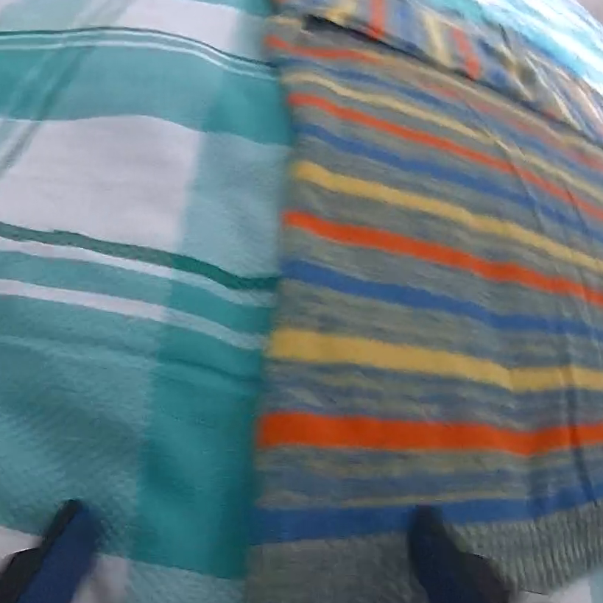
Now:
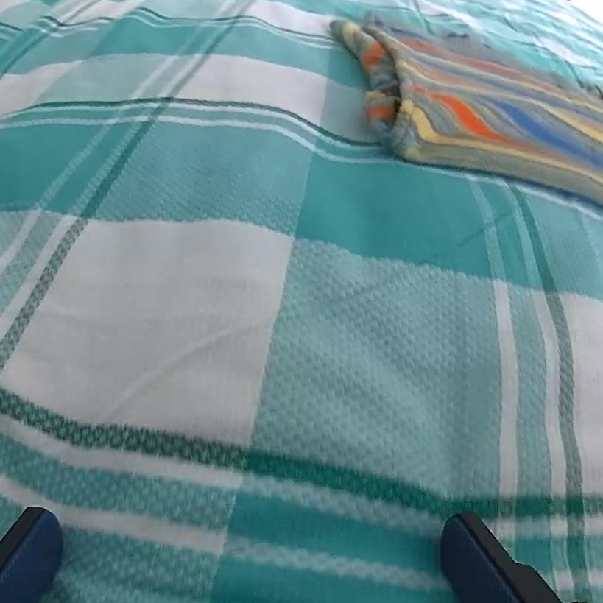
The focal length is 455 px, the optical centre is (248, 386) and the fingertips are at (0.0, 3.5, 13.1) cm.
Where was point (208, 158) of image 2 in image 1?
[139, 72]
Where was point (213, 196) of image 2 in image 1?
[143, 99]
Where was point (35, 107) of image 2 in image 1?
out of view
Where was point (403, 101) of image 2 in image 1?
[305, 30]
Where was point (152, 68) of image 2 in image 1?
[88, 2]
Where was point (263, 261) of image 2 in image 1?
[181, 146]
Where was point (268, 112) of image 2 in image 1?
[187, 41]
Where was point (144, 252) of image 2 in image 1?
[89, 140]
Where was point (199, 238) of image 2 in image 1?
[132, 129]
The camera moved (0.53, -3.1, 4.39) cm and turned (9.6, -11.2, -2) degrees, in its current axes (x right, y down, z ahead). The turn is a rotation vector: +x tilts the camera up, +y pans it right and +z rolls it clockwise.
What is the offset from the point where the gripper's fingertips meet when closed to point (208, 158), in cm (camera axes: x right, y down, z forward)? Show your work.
Match in image 1: (139, 72)
Lens distortion: too large to triangulate
Estimated depth ≈ 16.9 cm
Right of the camera ≈ -1.6 cm
Down from the camera ≈ -9.3 cm
Offset = (right, down, depth) - fingertips = (-1.6, -9.3, 16.9) - (0.0, 3.5, 13.1) = (-1.6, -12.8, 3.8) cm
Is that point where the fingertips would close? no
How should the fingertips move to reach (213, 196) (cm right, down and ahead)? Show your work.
Match in image 1: (143, 99)
Lens distortion: too large to triangulate
Estimated depth ≈ 15.5 cm
Right of the camera ≈ -1.3 cm
Down from the camera ≈ -6.9 cm
Offset = (right, down, depth) - fingertips = (-1.3, -6.9, 15.5) - (0.0, 3.5, 13.1) = (-1.3, -10.4, 2.4) cm
Is that point where the fingertips would close? no
